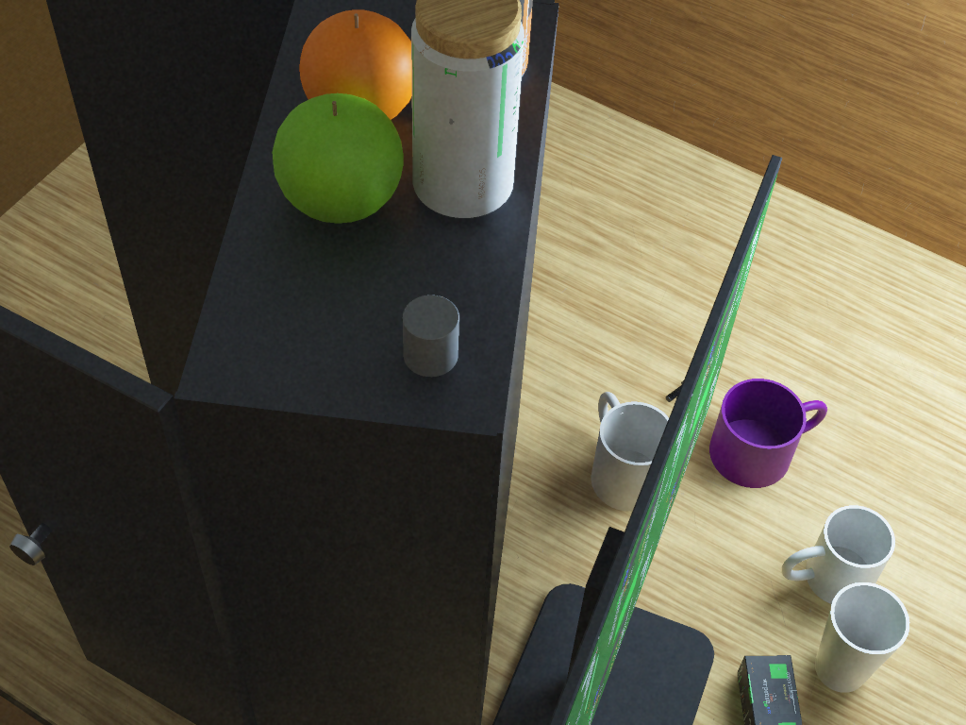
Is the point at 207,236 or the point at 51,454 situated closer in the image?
the point at 51,454

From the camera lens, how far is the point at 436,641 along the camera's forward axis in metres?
1.040

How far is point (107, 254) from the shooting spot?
63.16 inches

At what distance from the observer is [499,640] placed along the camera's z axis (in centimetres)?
134.0

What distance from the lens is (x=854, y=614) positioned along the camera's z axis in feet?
4.271

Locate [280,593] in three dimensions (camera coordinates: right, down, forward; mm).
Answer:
(-145, 165, 1005)

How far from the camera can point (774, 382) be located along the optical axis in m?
1.436

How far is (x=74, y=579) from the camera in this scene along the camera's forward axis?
3.744 feet

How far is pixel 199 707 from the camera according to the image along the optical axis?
48.40 inches

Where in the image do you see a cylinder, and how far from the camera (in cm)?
(430, 335), 80.2 cm

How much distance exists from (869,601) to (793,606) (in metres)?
0.104

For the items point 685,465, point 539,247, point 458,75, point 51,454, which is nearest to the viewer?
point 458,75

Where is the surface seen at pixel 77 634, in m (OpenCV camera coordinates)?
(-0.365, 0.245, 1.263)

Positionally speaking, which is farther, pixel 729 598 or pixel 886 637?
pixel 729 598

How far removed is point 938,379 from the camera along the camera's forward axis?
5.053ft

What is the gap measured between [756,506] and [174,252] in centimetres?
63.3

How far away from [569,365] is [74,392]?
2.499 ft

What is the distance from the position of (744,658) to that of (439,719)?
12.20 inches

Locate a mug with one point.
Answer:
(852,543)
